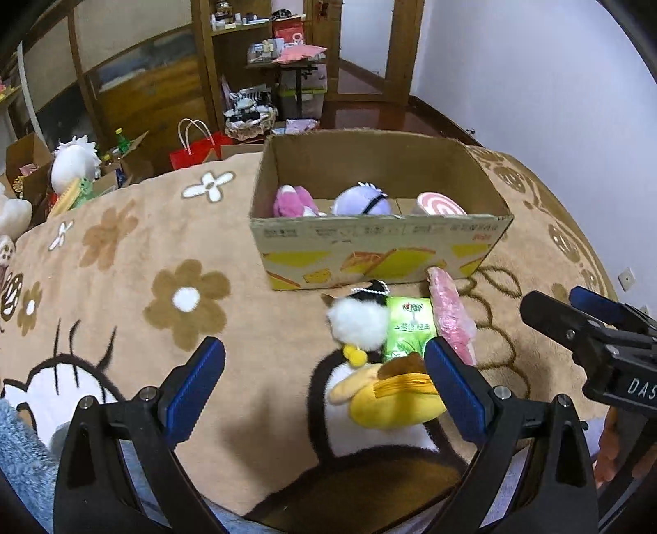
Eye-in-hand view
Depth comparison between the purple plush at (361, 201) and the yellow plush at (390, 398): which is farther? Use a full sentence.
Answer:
Of the two, the purple plush at (361, 201) and the yellow plush at (390, 398), the farther is the purple plush.
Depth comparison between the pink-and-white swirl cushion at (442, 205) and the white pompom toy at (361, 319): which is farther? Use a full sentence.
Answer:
Of the two, the pink-and-white swirl cushion at (442, 205) and the white pompom toy at (361, 319), the farther is the pink-and-white swirl cushion.
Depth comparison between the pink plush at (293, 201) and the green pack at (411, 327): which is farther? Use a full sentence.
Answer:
Of the two, the pink plush at (293, 201) and the green pack at (411, 327), the farther is the pink plush.
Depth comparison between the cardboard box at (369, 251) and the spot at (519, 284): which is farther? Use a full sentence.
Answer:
Of the two, the cardboard box at (369, 251) and the spot at (519, 284), the farther is the spot at (519, 284).
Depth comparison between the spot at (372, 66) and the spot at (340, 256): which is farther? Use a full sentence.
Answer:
Of the two, the spot at (372, 66) and the spot at (340, 256), the farther is the spot at (372, 66).
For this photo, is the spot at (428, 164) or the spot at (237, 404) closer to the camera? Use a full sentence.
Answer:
Comparing how far the spot at (428, 164) and the spot at (237, 404) are from the camera, the nearer is the spot at (237, 404).
